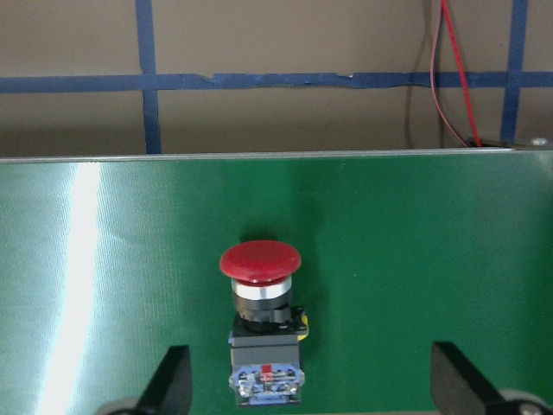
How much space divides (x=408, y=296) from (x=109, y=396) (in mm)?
174

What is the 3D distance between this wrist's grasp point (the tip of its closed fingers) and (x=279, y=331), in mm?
30

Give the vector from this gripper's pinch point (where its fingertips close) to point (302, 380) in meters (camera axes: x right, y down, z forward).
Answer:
(0.000, 0.024, 0.030)

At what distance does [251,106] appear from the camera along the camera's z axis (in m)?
0.260

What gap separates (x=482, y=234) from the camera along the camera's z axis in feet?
0.686

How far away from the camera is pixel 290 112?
0.859ft

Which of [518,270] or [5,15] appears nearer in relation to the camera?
[518,270]

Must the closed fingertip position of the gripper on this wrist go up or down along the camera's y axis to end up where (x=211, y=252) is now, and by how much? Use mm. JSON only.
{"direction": "up", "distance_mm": 35}

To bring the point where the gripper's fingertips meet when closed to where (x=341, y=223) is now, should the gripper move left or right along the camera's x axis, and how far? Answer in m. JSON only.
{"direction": "right", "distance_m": 0.021}

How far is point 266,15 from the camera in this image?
0.248 metres

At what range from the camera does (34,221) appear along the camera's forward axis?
205mm

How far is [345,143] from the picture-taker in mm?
266

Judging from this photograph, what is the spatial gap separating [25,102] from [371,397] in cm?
27.9

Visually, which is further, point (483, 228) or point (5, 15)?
point (5, 15)

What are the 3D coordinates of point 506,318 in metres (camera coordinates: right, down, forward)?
(0.124, 0.060, 0.218)

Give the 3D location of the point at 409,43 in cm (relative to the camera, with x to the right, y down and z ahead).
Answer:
(8.2, -10.3, 25.3)

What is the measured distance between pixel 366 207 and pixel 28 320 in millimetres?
191

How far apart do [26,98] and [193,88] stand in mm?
109

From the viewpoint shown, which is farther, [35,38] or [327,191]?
[35,38]

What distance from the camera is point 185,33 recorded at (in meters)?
0.250

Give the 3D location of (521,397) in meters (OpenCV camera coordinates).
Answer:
(0.138, 0.108, 0.226)

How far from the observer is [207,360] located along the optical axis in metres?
0.220

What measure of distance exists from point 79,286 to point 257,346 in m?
0.102

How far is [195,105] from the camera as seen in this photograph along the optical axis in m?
0.260

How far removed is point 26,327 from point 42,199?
0.073 m
